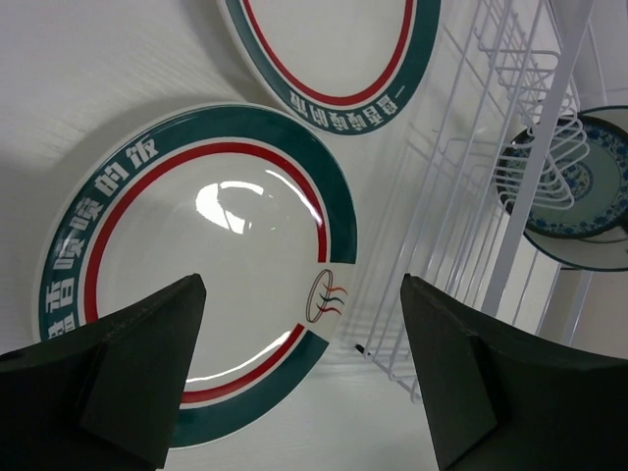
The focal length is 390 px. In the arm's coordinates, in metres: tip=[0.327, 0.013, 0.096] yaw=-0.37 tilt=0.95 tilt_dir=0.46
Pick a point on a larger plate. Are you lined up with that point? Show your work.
Larger plate: at (228, 193)
Spot straight below the gripper: (191, 243)
Error right in the picture: about 0.023 m
Error up in the picture: about 0.026 m
Picture right, in the arm's axes = (cos(yaw), sin(yaw)) = (cos(-0.37), sin(-0.37)) = (0.932, -0.362)
Picture up, in the arm's axes = (-sin(yaw), cos(yaw)) = (0.362, 0.932)
Move = error right * picture right + error up * picture up = 0.023 * (0.932, -0.362) + 0.026 * (0.362, 0.932) = (0.031, 0.016) m
Goal = tip + move = (0.327, 0.013) + (0.031, 0.016) = (0.358, 0.029) m
Length of the move = sqrt(0.031^2 + 0.016^2) = 0.035 m
Lined up (within 0.02 m)? 0.035 >= 0.02, so no
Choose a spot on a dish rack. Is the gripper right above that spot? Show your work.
Dish rack: at (461, 242)
Spot straight below the gripper: (191, 243)
Error right in the picture: about 0.337 m
Error up in the picture: about -0.058 m
Picture right, in the arm's axes = (cos(yaw), sin(yaw)) = (cos(-0.37), sin(-0.37)) = (0.932, -0.362)
Picture up, in the arm's axes = (-sin(yaw), cos(yaw)) = (0.362, 0.932)
Move = error right * picture right + error up * picture up = 0.337 * (0.932, -0.362) + (-0.058) * (0.362, 0.932) = (0.293, -0.176) m
Goal = tip + move = (0.327, 0.013) + (0.293, -0.176) = (0.620, -0.163) m
Length of the move = sqrt(0.293^2 + (-0.176)^2) = 0.342 m
Lined up (within 0.02 m)? 0.342 >= 0.02, so no
